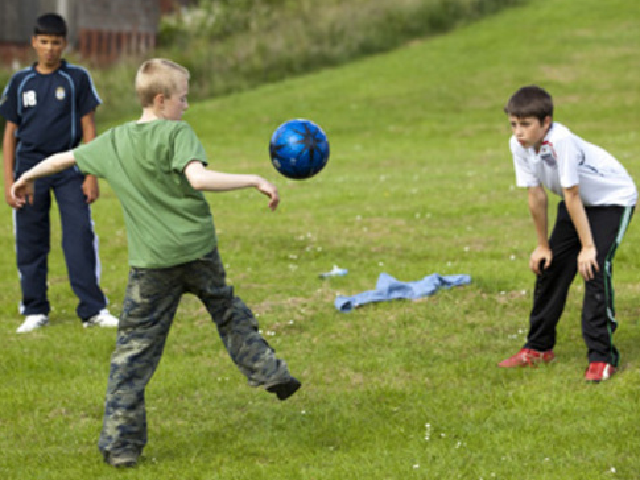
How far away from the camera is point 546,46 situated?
31.8 metres

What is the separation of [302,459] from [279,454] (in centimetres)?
20

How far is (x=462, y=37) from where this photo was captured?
3362 centimetres

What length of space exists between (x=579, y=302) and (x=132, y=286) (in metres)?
4.83

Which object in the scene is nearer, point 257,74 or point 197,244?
point 197,244

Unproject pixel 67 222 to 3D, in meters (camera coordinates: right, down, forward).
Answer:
(-2.35, -0.17, 8.91)

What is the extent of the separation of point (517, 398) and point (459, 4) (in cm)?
3117

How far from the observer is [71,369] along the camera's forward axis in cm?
777

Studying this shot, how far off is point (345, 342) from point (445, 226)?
18.7ft

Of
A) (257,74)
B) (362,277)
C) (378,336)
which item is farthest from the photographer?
(257,74)

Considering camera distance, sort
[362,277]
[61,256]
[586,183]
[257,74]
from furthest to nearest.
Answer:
[257,74] → [61,256] → [362,277] → [586,183]

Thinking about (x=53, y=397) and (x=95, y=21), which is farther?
(x=95, y=21)

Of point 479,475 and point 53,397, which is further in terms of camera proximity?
point 53,397

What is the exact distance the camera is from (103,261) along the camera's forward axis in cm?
1272

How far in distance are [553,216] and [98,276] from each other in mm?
7198

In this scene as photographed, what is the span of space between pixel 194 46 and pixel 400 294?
27.8 m

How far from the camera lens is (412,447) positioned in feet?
18.9

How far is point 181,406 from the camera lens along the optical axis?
267 inches

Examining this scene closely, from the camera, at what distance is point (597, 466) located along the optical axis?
5.34 meters

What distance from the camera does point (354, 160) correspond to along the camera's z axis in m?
21.3

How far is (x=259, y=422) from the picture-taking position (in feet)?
21.0

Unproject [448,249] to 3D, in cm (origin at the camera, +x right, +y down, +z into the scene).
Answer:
(158, 12, 1195)

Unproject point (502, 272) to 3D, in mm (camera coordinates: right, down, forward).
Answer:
(1926, 342, 10285)
